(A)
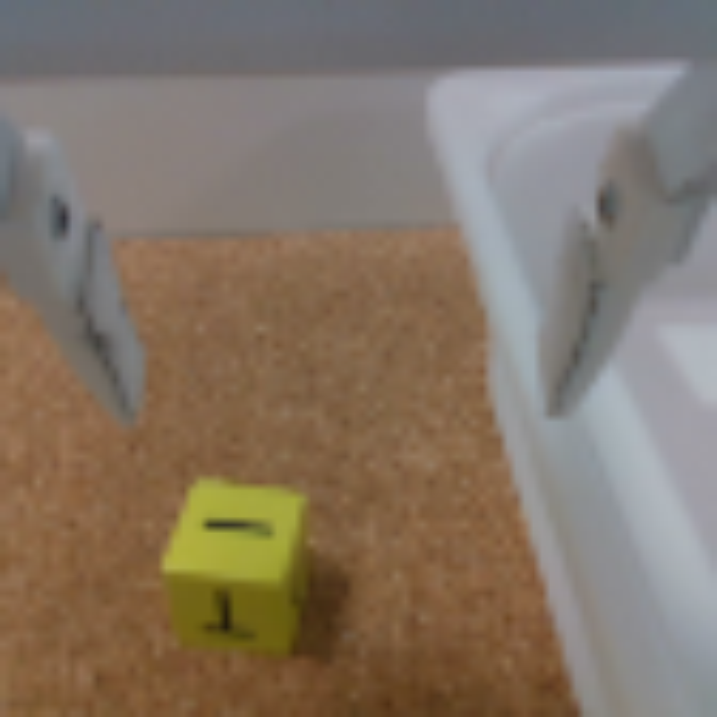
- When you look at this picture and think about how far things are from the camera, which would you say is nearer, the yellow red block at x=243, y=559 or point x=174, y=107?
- The yellow red block at x=243, y=559
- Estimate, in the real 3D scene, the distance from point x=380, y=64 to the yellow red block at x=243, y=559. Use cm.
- 28.7 cm
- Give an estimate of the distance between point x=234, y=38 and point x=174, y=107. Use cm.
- 5.1 cm
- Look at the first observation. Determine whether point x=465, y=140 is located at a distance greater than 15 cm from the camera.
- Yes
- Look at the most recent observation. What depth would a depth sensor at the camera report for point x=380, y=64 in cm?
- 44.4 cm
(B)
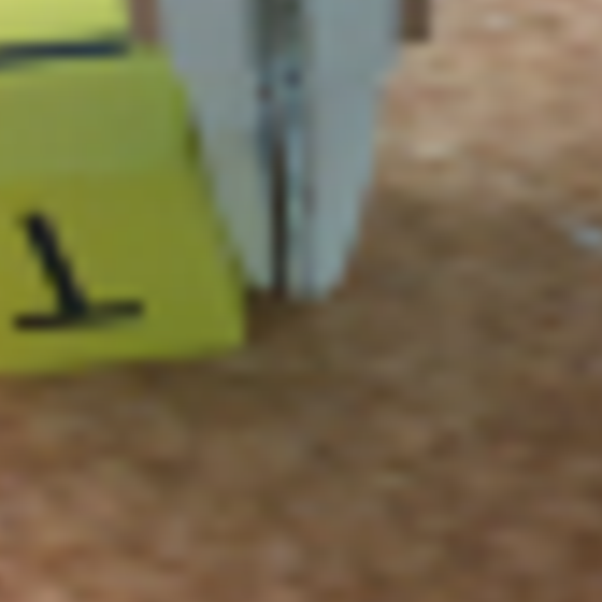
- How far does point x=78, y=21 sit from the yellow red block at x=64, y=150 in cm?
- 2.7 cm
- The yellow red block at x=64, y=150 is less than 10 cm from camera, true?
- No
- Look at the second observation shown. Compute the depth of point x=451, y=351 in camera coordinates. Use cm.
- 16.9 cm
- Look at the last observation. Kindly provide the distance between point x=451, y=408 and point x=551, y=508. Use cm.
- 1.6 cm
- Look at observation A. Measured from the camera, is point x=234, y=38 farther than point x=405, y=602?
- Yes
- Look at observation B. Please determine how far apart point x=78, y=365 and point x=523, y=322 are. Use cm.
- 5.0 cm
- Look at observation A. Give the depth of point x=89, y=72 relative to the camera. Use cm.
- 43.8 cm
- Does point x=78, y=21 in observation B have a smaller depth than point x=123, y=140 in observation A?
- Yes
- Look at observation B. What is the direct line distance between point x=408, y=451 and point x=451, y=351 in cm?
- 1.4 cm
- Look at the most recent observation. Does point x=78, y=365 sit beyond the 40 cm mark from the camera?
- No
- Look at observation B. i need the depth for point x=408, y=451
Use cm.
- 16.1 cm
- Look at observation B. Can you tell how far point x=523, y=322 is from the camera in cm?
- 16.9 cm
